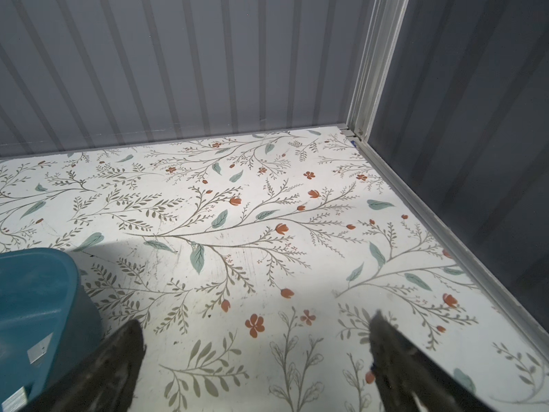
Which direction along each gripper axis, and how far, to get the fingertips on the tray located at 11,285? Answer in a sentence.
Go 0.195 metres to the left, 0.053 metres down and 0.077 metres forward.

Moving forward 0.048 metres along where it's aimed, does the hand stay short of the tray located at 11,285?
Yes.

